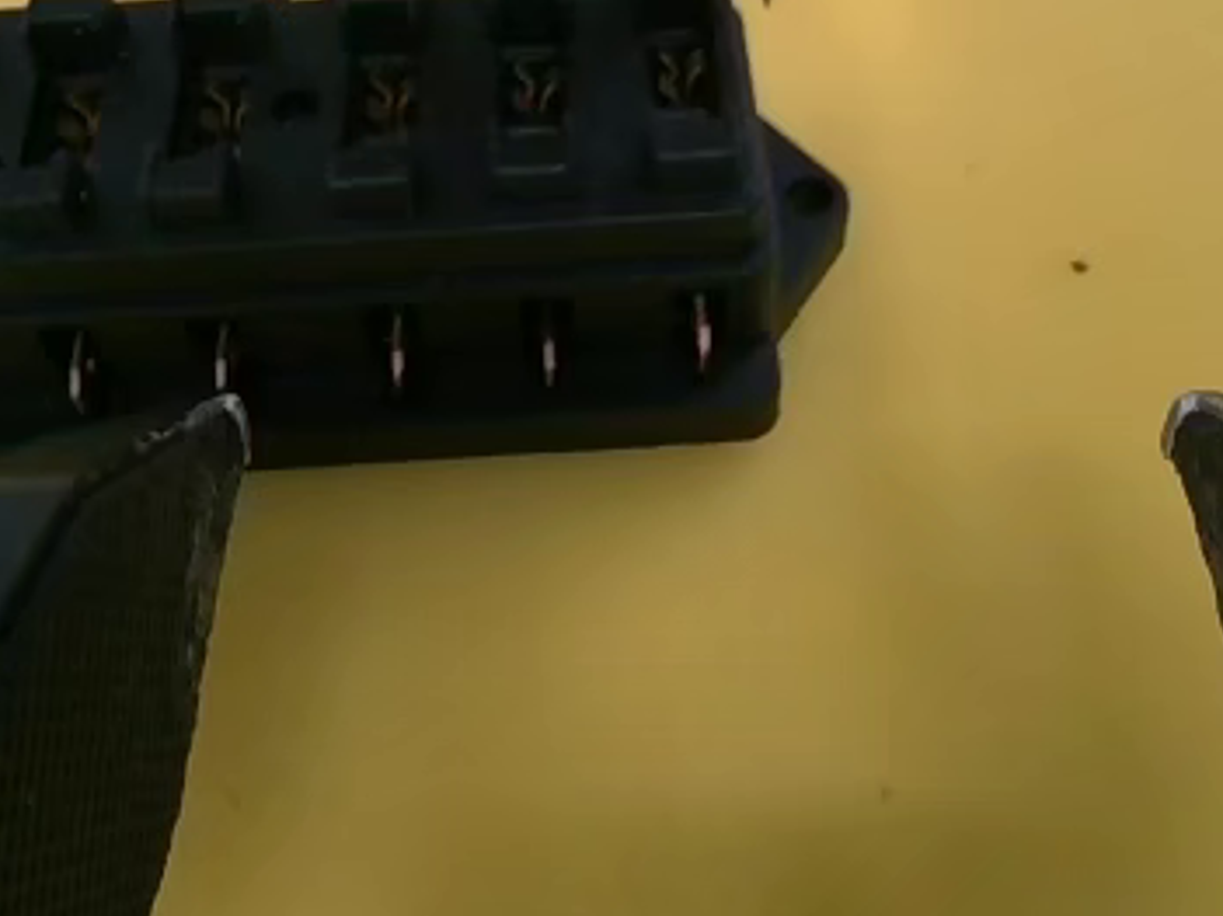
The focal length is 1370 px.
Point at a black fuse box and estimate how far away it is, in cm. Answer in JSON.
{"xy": [493, 210], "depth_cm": 12.5}
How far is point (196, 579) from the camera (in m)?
0.094
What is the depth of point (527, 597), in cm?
13.5
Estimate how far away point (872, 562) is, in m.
0.133
